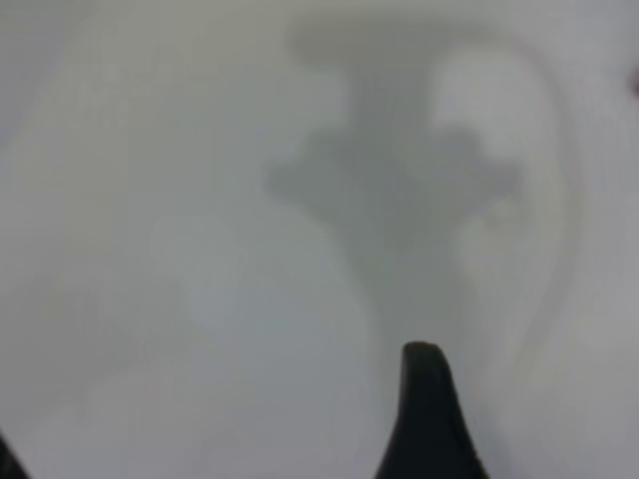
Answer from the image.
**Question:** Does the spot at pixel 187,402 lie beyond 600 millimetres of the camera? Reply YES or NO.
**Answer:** NO

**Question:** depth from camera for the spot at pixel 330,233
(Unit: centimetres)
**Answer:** 42.5 centimetres

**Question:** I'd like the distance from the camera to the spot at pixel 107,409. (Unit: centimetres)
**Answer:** 48.1 centimetres

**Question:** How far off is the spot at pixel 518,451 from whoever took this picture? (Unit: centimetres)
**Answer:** 44.7 centimetres

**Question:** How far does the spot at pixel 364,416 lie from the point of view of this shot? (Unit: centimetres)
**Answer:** 45.6 centimetres

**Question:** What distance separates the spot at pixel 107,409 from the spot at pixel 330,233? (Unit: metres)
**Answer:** 0.229 metres

